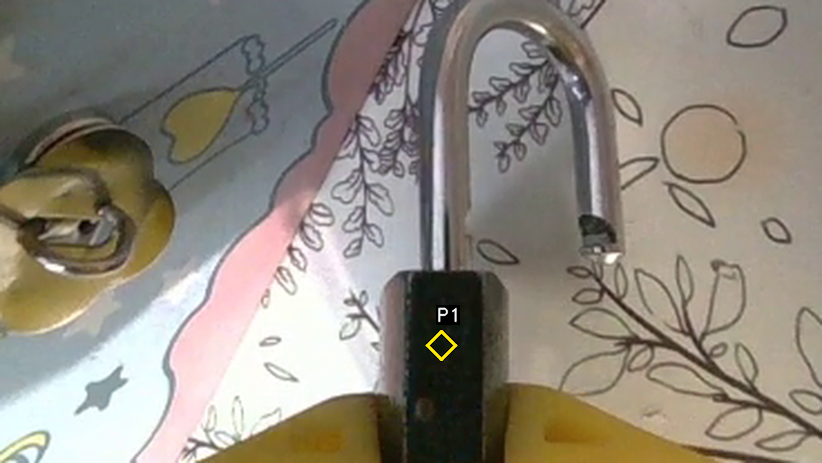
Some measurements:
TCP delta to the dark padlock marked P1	right by 0mm; up by 20mm; back by 8mm
